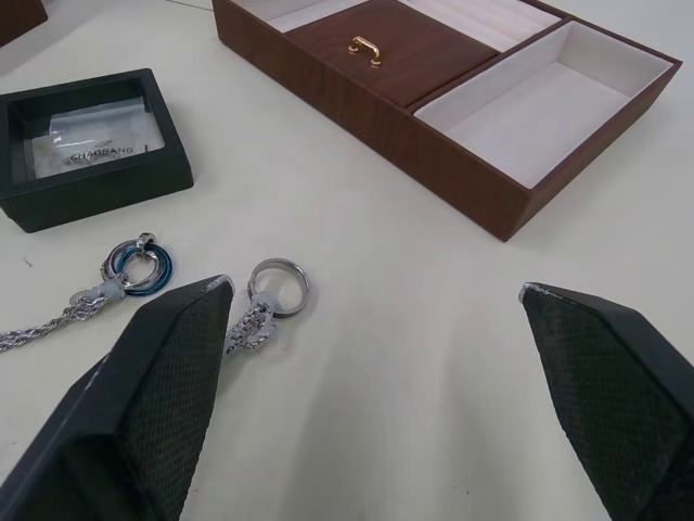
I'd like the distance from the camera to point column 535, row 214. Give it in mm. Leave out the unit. 185
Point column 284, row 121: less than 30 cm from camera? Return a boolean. True
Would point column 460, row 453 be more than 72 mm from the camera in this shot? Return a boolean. True
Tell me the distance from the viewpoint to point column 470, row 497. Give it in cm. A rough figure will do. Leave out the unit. 12
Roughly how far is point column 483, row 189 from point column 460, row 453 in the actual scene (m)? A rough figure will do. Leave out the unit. 0.10
